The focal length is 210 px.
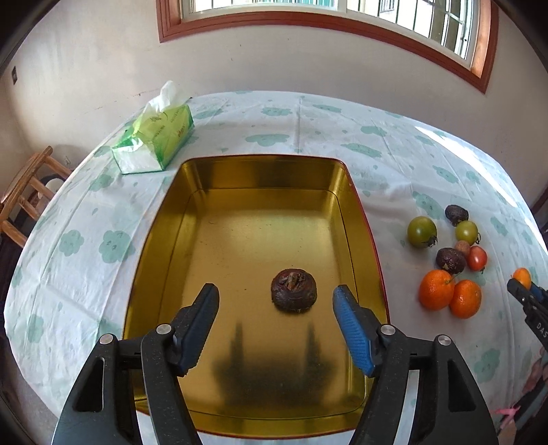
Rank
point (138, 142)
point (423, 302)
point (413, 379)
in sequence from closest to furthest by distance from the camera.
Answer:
point (413, 379), point (423, 302), point (138, 142)

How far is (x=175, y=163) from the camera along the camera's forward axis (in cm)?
28.0

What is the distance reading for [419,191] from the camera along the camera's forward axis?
0.840 ft

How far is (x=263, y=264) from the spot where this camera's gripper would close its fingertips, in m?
0.06

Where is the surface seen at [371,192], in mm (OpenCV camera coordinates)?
(125, -52, 250)

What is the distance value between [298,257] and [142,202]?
0.687ft

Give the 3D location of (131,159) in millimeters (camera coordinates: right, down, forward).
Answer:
(-216, -110, 251)

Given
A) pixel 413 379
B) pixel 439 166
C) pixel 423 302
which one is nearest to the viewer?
pixel 413 379

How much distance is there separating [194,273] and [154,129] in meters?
0.23

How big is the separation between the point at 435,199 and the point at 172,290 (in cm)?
36.2

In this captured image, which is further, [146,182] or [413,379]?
[146,182]

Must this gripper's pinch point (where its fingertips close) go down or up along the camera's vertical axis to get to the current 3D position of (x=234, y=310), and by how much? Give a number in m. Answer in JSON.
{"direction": "down", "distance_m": 0.031}

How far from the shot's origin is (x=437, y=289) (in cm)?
14.3

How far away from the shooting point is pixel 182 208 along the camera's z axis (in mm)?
209

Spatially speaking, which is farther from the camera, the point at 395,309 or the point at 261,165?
the point at 261,165

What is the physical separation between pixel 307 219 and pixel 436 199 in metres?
0.22

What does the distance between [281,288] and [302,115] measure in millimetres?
359

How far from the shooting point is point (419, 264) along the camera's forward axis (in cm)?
18.9

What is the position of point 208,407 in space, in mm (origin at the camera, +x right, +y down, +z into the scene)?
(-51, 135, 114)

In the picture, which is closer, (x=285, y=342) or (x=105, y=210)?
(x=285, y=342)

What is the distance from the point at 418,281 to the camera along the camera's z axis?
17.8cm

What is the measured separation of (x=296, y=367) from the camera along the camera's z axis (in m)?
0.14

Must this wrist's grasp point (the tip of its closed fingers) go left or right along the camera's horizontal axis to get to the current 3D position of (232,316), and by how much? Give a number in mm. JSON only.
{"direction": "left", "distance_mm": 34}

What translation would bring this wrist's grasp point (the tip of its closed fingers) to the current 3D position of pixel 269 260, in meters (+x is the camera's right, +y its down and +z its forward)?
(-0.004, -0.009, 0.062)

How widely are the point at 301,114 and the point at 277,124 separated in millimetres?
74

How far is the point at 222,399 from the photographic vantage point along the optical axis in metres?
0.12

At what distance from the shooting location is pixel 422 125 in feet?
1.40
